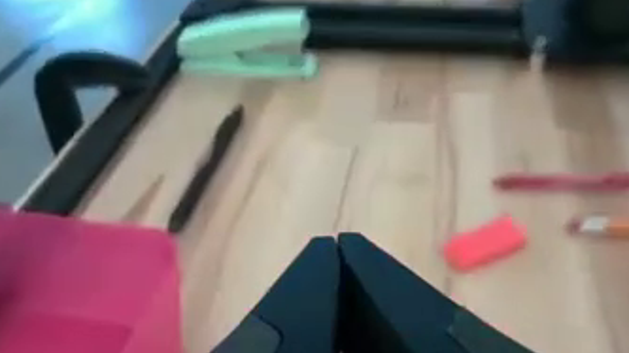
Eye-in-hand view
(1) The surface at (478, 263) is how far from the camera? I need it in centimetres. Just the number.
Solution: 35.3
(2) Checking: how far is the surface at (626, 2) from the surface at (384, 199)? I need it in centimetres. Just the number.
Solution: 26.9
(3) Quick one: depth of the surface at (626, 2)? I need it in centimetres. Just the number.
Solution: 49.3
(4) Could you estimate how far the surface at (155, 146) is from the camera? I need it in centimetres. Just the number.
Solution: 45.3
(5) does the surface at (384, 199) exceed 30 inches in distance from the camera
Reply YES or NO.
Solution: NO
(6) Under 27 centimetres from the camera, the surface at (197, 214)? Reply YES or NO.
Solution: NO
